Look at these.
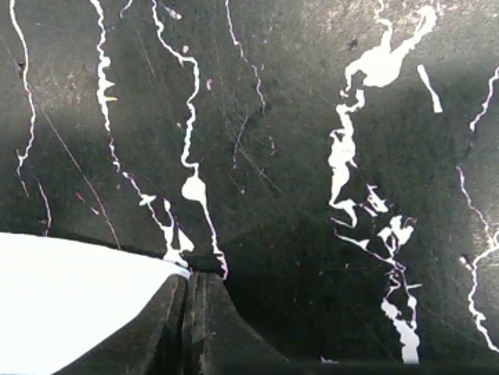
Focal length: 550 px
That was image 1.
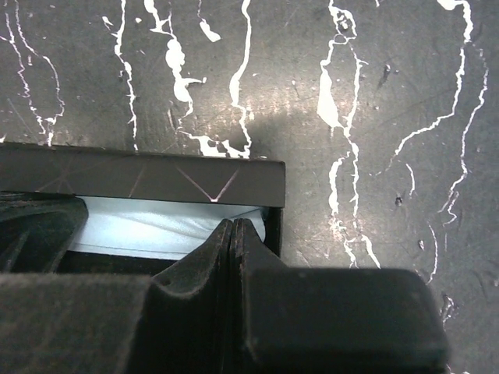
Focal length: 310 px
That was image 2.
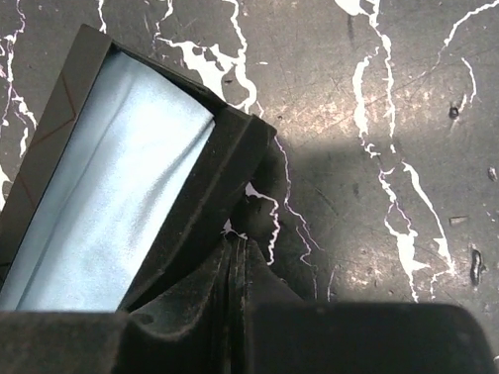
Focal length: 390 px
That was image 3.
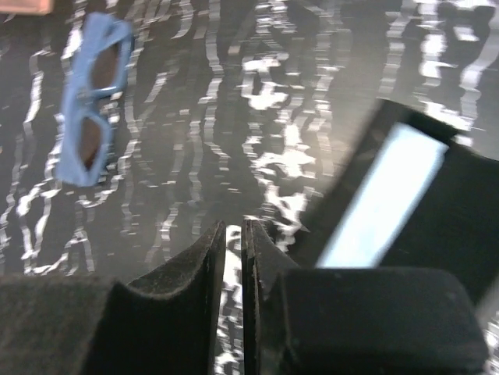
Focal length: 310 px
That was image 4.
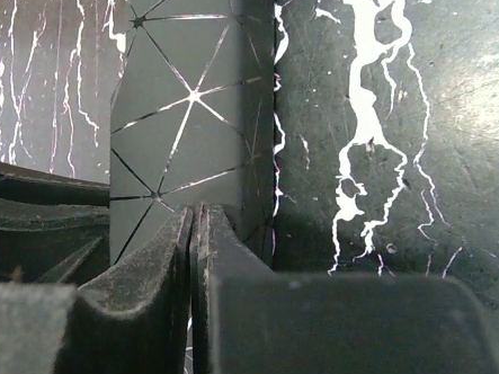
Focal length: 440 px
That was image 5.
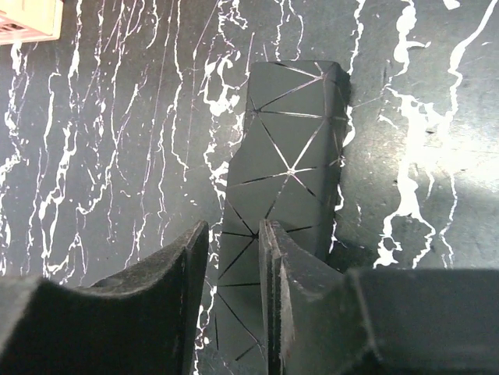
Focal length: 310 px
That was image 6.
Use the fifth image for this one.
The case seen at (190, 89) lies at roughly 157 mm from the camera.
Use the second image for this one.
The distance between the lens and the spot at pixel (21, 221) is 111 mm.
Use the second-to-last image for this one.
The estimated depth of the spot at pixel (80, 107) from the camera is 250 mm.
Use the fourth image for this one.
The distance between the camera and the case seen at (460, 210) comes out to 199 mm.
